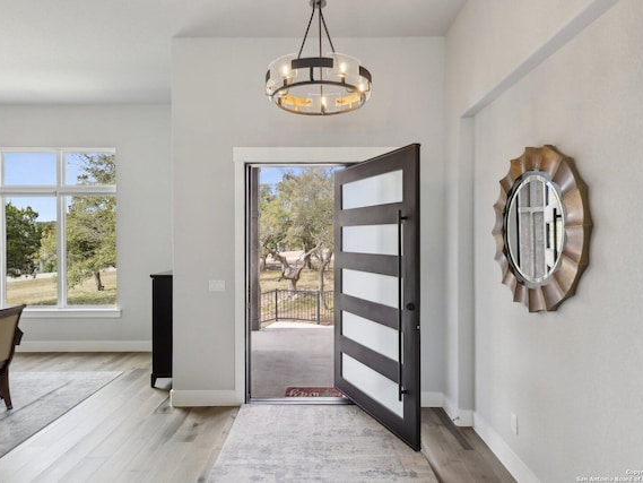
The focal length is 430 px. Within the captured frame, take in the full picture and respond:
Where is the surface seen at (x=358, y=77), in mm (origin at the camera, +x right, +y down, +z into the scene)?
(218, -964, 2545)

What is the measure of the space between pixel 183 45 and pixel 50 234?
3707 mm

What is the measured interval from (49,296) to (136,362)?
1797 mm

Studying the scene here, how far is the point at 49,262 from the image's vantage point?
6019 mm

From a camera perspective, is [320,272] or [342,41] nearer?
[342,41]

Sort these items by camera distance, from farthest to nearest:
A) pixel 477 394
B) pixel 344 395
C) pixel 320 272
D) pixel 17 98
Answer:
pixel 320 272 → pixel 17 98 → pixel 344 395 → pixel 477 394

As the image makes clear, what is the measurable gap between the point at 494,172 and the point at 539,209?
0.80 meters

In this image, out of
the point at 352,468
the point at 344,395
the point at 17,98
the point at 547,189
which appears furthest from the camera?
the point at 17,98

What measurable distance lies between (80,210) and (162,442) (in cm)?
402

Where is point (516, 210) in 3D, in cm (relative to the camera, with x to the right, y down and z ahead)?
(122, -19, 273)

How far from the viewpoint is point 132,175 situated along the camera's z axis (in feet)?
19.2

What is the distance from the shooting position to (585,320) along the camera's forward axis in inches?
81.3

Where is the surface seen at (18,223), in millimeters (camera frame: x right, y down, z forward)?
(-4254, -254, 5963)

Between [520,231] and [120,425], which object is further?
[120,425]

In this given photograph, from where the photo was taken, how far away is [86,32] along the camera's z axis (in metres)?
3.79

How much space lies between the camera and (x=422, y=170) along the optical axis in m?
3.94

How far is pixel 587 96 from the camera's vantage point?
2.06 metres

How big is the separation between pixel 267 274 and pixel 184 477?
6153 mm

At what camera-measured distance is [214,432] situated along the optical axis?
3.39 meters

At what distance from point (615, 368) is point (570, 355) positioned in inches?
13.4

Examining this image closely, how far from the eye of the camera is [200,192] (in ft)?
13.0

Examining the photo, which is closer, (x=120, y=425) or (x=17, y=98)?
(x=120, y=425)

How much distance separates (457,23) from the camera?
362 cm
